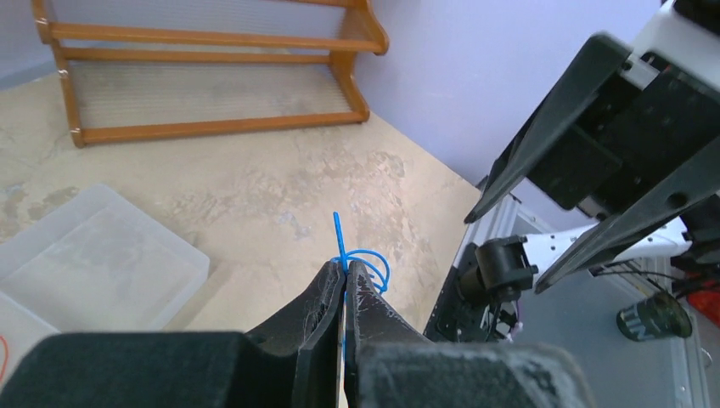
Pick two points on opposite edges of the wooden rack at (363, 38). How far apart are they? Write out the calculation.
Actual size: about 49.4 cm
Edges: (59, 73), (352, 73)
Size in the image = 352 - 59 = 293 px
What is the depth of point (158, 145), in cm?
56.3
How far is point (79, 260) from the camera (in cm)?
44.0
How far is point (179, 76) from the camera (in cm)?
64.4
